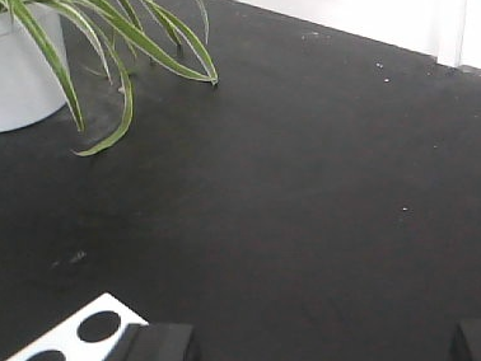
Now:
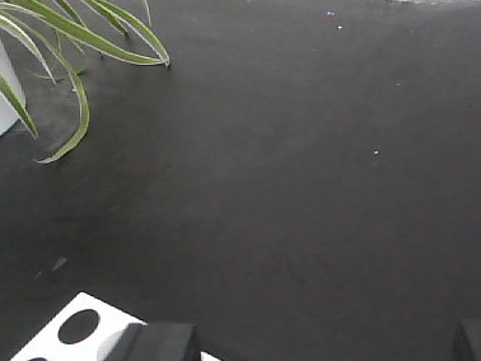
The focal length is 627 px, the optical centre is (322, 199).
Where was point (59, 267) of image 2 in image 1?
[77, 260]
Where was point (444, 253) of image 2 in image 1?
[458, 322]
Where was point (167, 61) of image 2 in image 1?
[214, 80]
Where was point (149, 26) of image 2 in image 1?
[204, 42]
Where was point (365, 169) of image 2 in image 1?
[392, 223]
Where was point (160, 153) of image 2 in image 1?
[194, 167]
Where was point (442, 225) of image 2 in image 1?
[459, 293]
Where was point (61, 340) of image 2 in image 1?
[80, 336]
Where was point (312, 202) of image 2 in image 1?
[335, 245]
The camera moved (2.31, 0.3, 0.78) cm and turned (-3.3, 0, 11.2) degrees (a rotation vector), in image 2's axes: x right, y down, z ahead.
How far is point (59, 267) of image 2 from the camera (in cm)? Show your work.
In image 1: (77, 260)
Lens distortion: small
Corrected for the turn = (77, 260) rotated by (3.3, 0, -11.2) degrees = (91, 270)
Shift in x = 91 - 59 = 32 px
Pixels from centre = 91 - 322 = -231 px
Depth = (focal length * move right - pixels from centre * move ahead) / shift = (627 * 2.31 - (-231) * 0.78) / 32 = (1448.37 - (-180.18)) / 32 = 1628.55 / 32 = 50.9 cm
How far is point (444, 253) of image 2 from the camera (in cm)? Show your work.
In image 1: (458, 322)
Lens distortion: small
Corrected for the turn = (458, 322) rotated by (3.3, 0, -11.2) degrees = (474, 257)
Shift in x = 474 - 444 = 30 px
Pixels from centre = 474 - 322 = 152 px
Depth = (focal length * move right - pixels from centre * move ahead) / shift = (627 * 2.31 - 152 * 0.78) / 30 = (1448.37 - 118.56) / 30 = 1329.81 / 30 = 44.3 cm
